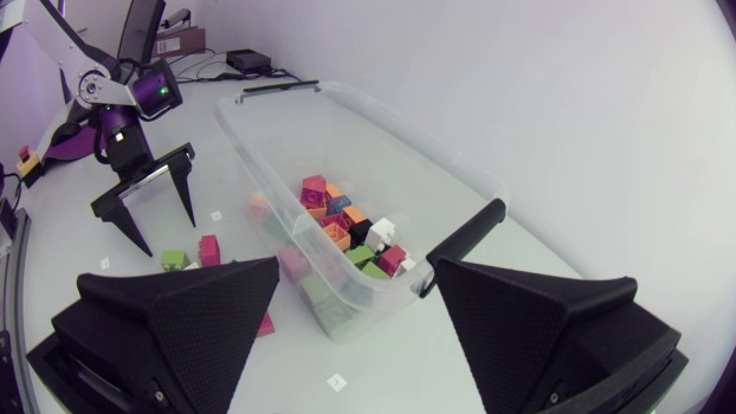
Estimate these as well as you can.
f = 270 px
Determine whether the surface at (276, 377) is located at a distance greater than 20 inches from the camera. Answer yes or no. no
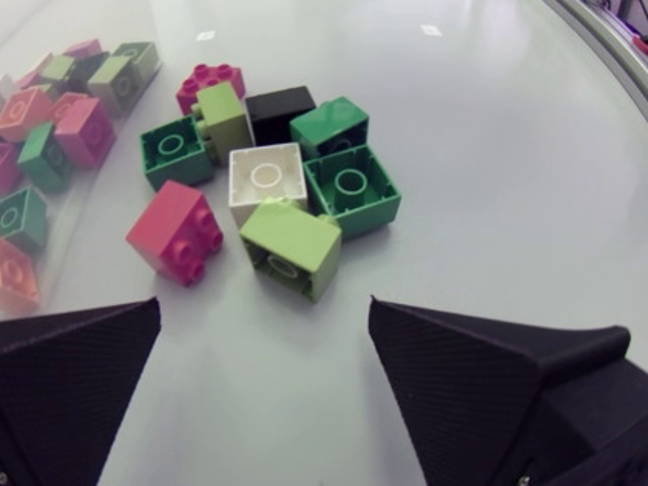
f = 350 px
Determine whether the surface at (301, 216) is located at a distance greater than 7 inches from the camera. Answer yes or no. no
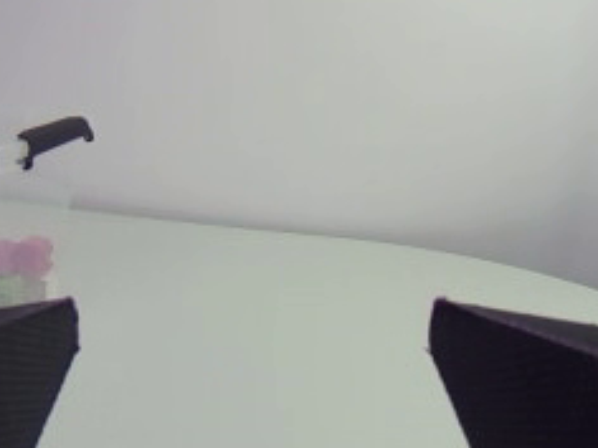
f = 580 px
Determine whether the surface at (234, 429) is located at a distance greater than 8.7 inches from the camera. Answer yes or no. yes
